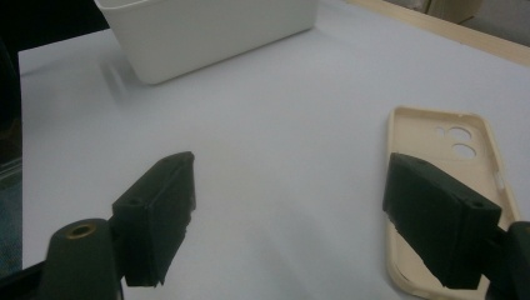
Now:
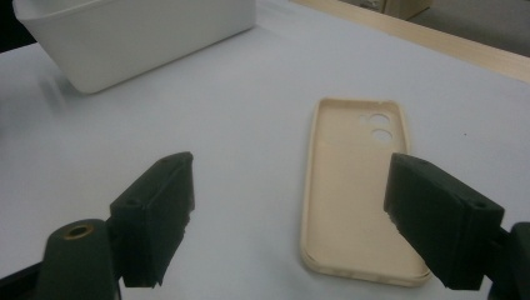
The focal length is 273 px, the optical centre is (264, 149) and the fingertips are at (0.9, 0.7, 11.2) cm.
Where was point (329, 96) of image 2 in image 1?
[404, 105]
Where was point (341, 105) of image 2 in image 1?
[417, 115]
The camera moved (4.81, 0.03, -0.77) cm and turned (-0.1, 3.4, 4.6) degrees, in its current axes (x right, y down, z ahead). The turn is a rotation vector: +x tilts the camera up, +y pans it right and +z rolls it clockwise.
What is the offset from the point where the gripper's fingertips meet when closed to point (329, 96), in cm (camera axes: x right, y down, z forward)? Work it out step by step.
In image 1: (404, 105)
Lens distortion: small
With the camera's turn undone = (404, 105) rotated by (0.1, -3.4, -4.6) degrees = (380, 96)
Shift in x = 380 - 329 = 51 px
Pixels from centre = 380 - 264 = 116 px
Depth = (focal length * move right - pixels from centre * move ahead) / shift = (273 * 4.81 - 116 * (-0.77)) / 51 = (1313.13 - (-89.32)) / 51 = 1402.45 / 51 = 27.5 cm
Right of the camera = (x - centre x) * depth / focal length = (329 - 264) * 27.5 / 273 = 6.5 cm
Down from the camera = (y - centre y) * depth / focal length = (96 - 149) * 27.5 / 273 = -5.3 cm
From the fingertips = (right, down, depth) - fingertips = (6.5, -5.3, 27.5) - (0.9, 0.7, 11.2) = (5.6, -6.0, 16.3) cm
Is that point where the fingertips would close? no
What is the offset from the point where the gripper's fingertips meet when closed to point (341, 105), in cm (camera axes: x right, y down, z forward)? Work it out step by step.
In image 1: (417, 115)
Lens distortion: small
With the camera's turn undone = (417, 115) rotated by (0.1, -3.4, -4.6) degrees = (393, 104)
Shift in x = 393 - 341 = 52 px
Pixels from centre = 393 - 264 = 129 px
Depth = (focal length * move right - pixels from centre * move ahead) / shift = (273 * 4.81 - 129 * (-0.77)) / 52 = (1313.13 - (-99.33)) / 52 = 1412.46 / 52 = 27.2 cm
Right of the camera = (x - centre x) * depth / focal length = (341 - 264) * 27.2 / 273 = 7.7 cm
Down from the camera = (y - centre y) * depth / focal length = (105 - 149) * 27.2 / 273 = -4.4 cm
From the fingertips = (right, down, depth) - fingertips = (7.7, -4.4, 27.2) - (0.9, 0.7, 11.2) = (6.8, -5.1, 16.0) cm
Is that point where the fingertips would close? no
